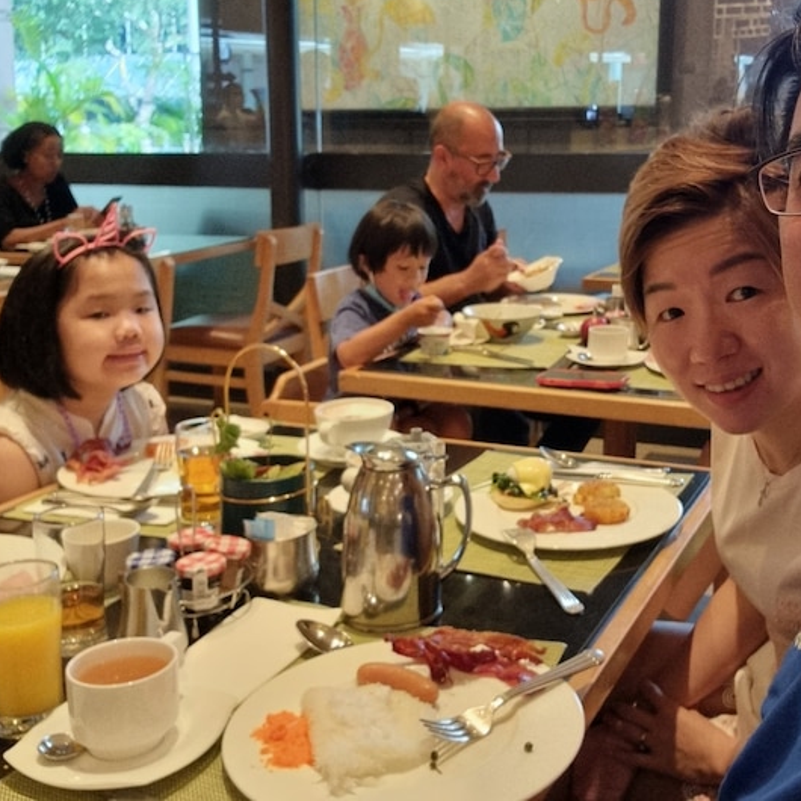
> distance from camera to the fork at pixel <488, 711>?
104.6cm from the camera.
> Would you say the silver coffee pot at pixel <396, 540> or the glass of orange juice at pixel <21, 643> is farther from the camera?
the silver coffee pot
